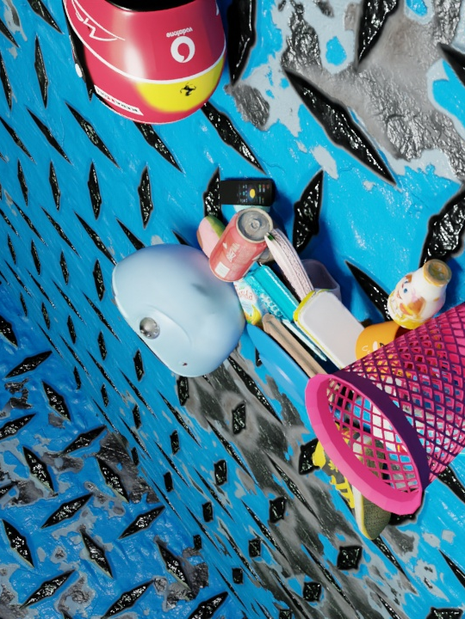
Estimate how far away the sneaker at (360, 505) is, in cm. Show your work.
Opposite edges: (311, 457), (383, 529)
Actual span across the view ~ 18.0 cm
Span in pixels = sqrt((383 - 311)**2 + (529 - 457)**2) = 102 px
Focal length ~ 790 px
Distance = focal length * actual span / span in pixels = 790 * 18.0 / 102 = 139.4 cm
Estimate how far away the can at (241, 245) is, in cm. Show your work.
Opposite edges: (265, 211), (218, 278)
Actual span across the view ~ 12.5 cm
Span in pixels = sqrt((265 - 218)**2 + (278 - 211)**2) = 82 px
Distance = focal length * actual span / span in pixels = 790 * 12.5 / 82 = 120.4 cm
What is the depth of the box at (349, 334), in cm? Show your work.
Opposite edges: (302, 299), (390, 342)
Actual span across the view ~ 14.0 cm
Span in pixels = sqrt((390 - 302)**2 + (342 - 299)**2) = 98 px
Distance = focal length * actual span / span in pixels = 790 * 14.0 / 98 = 112.9 cm
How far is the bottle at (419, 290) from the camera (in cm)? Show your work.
Opposite edges: (388, 313), (451, 270)
Actual span across the view ~ 9.5 cm
Span in pixels = sqrt((451 - 388)**2 + (313 - 270)**2) = 76 px
Distance = focal length * actual span / span in pixels = 790 * 9.5 / 76 = 98.8 cm
